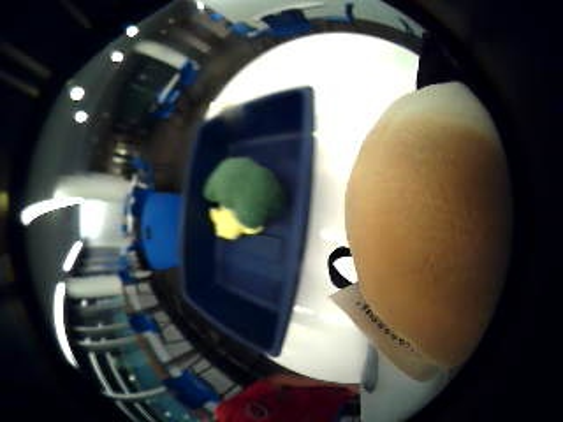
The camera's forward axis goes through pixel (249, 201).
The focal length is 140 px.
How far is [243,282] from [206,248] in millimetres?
119

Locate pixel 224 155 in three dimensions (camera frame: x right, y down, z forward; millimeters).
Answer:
(-68, -122, 343)

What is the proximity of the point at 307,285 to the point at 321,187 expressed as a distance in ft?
0.610

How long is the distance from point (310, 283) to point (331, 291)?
0.138ft

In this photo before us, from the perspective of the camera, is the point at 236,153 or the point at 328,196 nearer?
the point at 328,196

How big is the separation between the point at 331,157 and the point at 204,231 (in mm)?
314

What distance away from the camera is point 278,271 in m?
0.243

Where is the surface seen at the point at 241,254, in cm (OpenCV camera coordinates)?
(-1.9, 11.7, 29.4)

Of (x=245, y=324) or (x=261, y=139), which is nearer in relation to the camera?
(x=245, y=324)

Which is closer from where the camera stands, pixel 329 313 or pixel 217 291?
pixel 329 313

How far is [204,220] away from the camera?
31.3 cm

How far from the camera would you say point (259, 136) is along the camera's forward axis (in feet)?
0.973

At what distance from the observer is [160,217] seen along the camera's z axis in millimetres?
675

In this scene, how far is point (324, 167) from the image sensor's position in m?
0.230

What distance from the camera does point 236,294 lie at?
0.279m

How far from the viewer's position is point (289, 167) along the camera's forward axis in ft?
0.843

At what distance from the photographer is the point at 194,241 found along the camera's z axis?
29.3 centimetres

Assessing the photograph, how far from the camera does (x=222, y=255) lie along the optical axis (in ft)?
1.064

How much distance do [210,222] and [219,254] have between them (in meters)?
0.086

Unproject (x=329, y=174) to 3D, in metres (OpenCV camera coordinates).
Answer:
(0.145, -0.049, 0.224)
